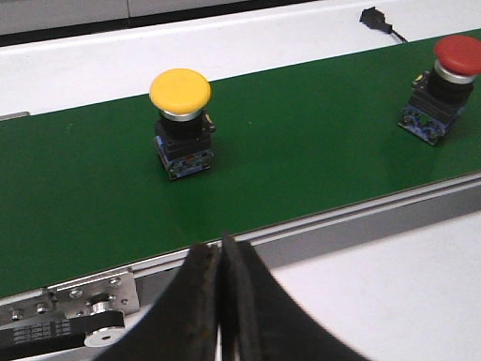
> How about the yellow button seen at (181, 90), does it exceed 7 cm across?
No.
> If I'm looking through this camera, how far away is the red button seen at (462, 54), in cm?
That's 30.9 cm.
